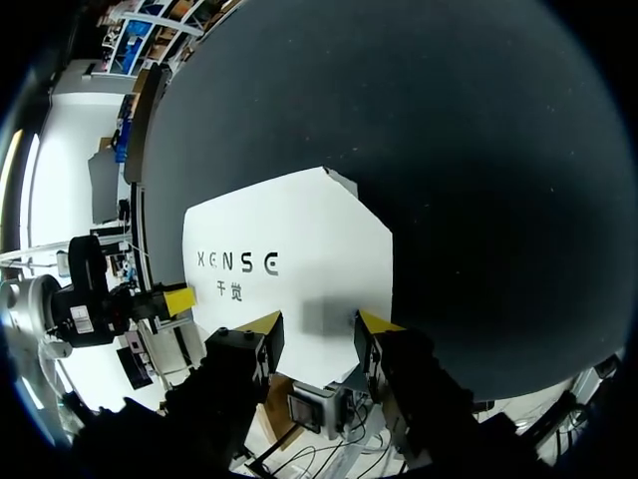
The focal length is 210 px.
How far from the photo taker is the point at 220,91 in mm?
238

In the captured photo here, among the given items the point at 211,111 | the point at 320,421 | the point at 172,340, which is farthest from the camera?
the point at 172,340

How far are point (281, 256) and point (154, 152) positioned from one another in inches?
25.58

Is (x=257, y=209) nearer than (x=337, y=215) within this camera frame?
No

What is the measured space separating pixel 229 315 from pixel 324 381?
0.11 m

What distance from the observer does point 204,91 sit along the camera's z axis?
10.58 inches

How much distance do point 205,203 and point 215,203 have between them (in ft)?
0.08

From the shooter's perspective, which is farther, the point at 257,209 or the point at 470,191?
the point at 257,209

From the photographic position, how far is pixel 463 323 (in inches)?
4.45

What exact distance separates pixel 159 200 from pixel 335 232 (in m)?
0.51

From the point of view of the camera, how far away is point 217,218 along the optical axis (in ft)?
0.60

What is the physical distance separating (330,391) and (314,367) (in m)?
0.90

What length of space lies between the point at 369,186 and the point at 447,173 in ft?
0.18

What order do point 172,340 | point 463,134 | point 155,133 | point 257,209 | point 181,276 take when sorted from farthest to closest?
1. point 172,340
2. point 155,133
3. point 181,276
4. point 257,209
5. point 463,134

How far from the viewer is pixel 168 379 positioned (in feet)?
7.02

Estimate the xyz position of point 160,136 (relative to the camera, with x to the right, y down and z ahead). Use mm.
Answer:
(-459, -297, 415)

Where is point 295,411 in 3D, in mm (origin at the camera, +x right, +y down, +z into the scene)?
(-135, 898, 826)

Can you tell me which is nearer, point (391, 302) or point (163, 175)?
point (391, 302)

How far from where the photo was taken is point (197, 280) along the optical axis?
0.22 metres

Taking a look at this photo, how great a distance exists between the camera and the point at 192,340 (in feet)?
7.76

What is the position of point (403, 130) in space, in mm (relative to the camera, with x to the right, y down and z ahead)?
(57, -77, 125)

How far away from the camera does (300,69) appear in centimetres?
16.2

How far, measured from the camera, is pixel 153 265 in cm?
49.0
